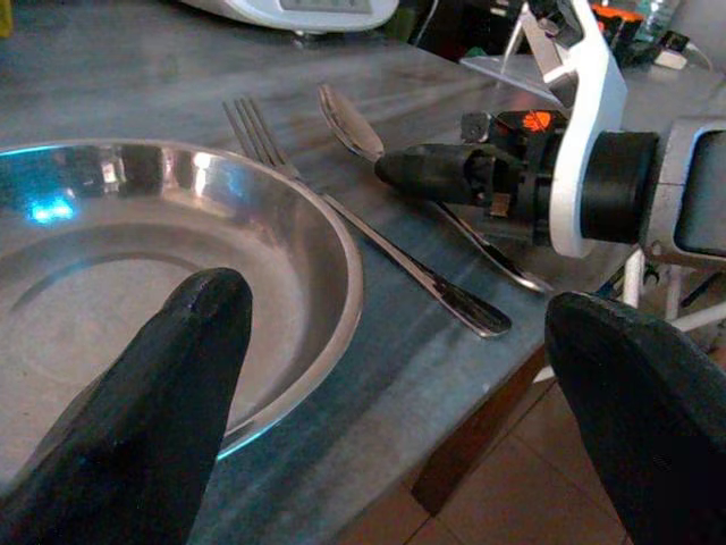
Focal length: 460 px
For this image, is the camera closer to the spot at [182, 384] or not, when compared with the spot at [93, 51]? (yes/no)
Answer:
yes
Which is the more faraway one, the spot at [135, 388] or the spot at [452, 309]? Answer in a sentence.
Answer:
Looking at the spot at [135, 388] and the spot at [452, 309], the one further back is the spot at [452, 309].
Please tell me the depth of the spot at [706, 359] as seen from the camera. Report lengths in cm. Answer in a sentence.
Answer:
The distance between the lens and the spot at [706, 359] is 6.8 cm.
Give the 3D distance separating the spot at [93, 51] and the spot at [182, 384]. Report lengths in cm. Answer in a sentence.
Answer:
Taking depth into account, the spot at [93, 51] and the spot at [182, 384] are 39.3 cm apart.
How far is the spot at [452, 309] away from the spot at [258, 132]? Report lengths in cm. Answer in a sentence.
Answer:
Measured in 3D, the distance from the spot at [452, 309] to the spot at [258, 132] is 17.8 cm.
